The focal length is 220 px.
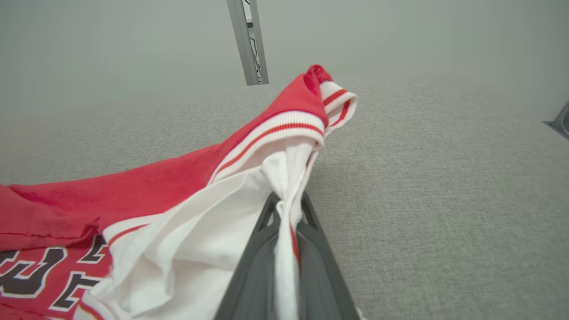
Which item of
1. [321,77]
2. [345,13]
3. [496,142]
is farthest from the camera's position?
[345,13]

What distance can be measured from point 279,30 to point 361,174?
543 millimetres

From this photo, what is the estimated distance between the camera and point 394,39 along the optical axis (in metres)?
0.562

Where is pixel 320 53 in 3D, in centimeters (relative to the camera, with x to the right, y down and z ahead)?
(9.9, -34.2, 60.0)

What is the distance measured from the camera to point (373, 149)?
21.4 cm

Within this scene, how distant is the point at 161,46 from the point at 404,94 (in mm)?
633

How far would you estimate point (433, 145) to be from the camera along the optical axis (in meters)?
0.212

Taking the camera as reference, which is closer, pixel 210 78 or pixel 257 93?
pixel 257 93

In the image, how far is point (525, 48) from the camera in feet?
1.781

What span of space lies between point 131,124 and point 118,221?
18.8 centimetres

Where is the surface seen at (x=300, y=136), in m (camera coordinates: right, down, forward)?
(0.007, -0.018, 0.093)

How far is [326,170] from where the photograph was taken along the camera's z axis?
0.646 ft

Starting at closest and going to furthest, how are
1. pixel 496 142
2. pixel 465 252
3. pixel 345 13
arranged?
pixel 465 252, pixel 496 142, pixel 345 13

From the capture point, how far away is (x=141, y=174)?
19.3cm

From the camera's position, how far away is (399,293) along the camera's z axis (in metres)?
0.130

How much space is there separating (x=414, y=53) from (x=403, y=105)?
0.444 metres

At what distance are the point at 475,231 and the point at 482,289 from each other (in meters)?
0.040

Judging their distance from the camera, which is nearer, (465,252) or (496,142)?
(465,252)

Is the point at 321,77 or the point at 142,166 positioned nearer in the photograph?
the point at 321,77

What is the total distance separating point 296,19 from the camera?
0.548 meters

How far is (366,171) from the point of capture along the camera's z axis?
0.194 meters

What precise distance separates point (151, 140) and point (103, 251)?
0.460ft

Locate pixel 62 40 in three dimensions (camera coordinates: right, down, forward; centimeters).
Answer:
(-61.8, -38.4, 57.8)
